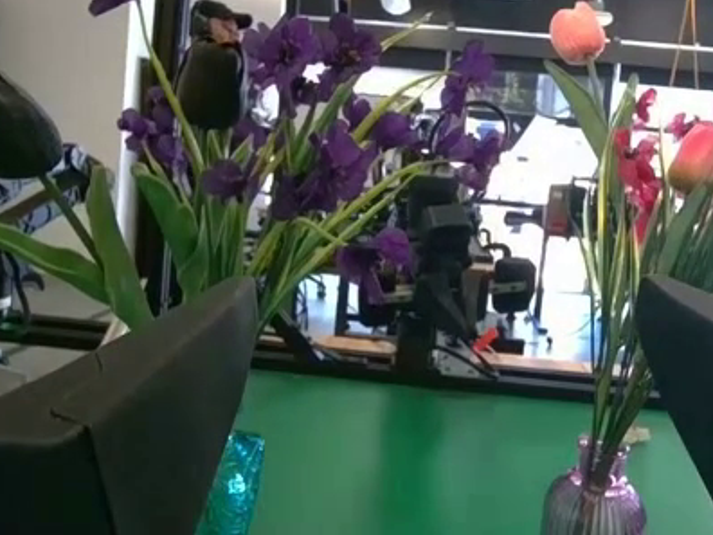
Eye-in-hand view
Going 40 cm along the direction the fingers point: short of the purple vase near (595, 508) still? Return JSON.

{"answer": false}

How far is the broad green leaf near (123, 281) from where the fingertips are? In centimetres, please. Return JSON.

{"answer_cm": 24.9}

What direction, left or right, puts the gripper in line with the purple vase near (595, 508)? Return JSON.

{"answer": "right"}

